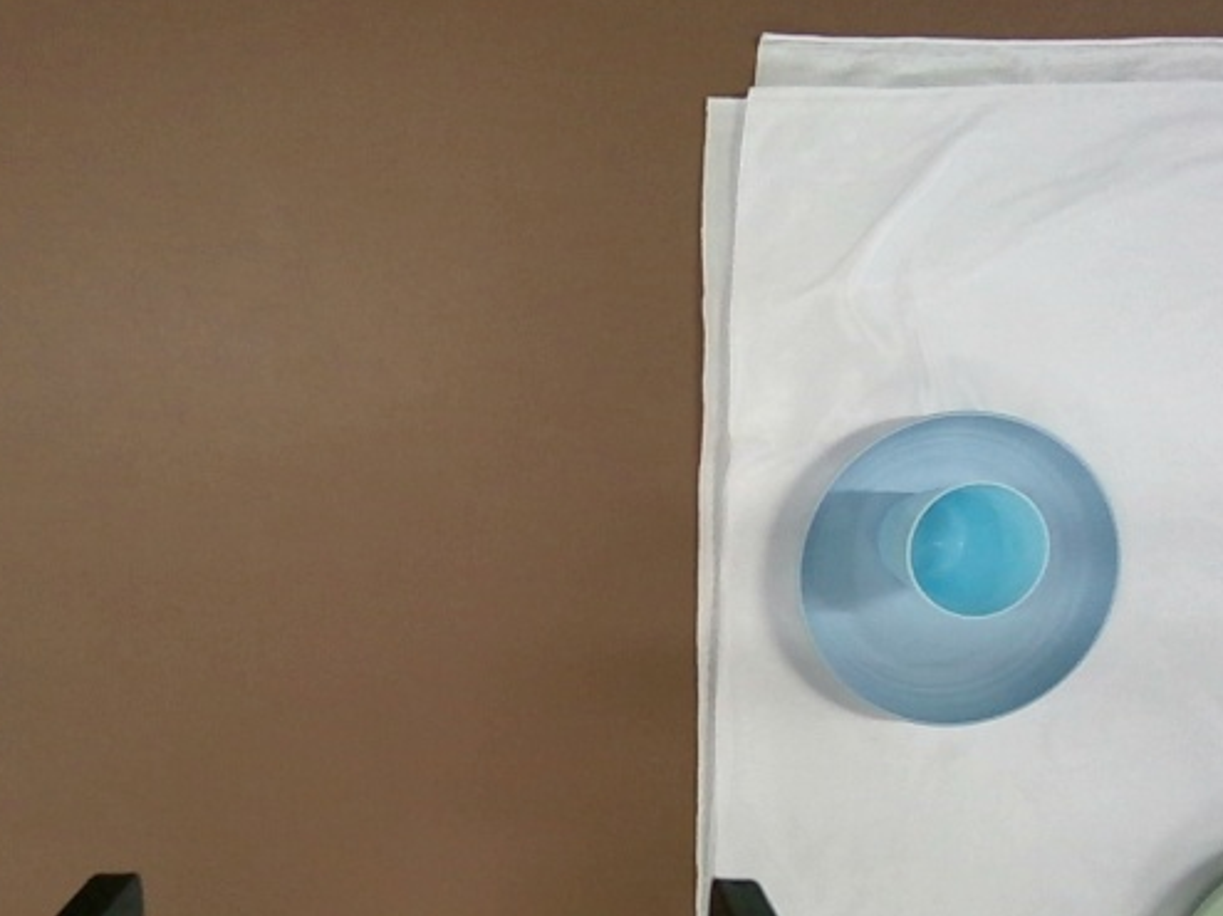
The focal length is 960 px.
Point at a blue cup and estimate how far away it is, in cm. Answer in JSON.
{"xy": [969, 543], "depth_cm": 58.9}
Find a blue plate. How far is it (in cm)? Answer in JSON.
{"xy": [927, 662], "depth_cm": 61.5}
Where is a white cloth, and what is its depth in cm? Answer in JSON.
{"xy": [1041, 253], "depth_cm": 58.4}
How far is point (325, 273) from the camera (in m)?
0.603
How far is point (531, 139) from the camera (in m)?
0.587
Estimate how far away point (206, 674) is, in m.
0.642
